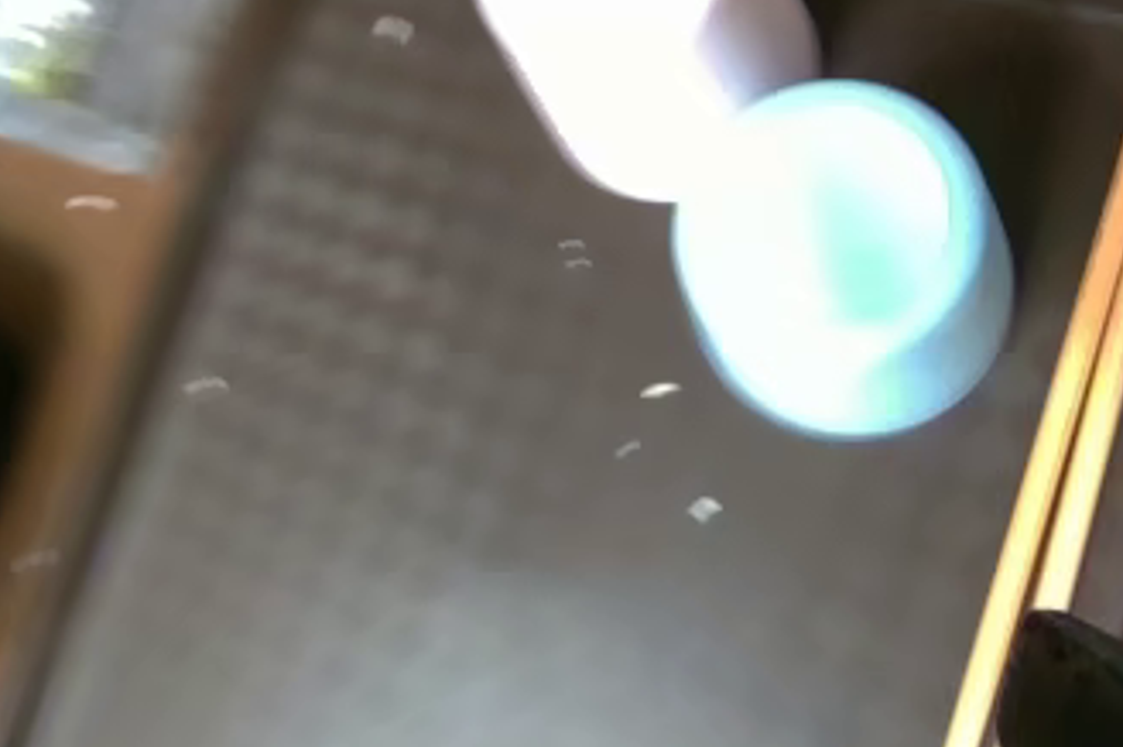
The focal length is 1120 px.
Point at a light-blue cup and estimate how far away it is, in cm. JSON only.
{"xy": [840, 231], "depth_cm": 20.5}
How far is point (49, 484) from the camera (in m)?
0.382
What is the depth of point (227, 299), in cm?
35.9
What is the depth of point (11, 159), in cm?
41.2
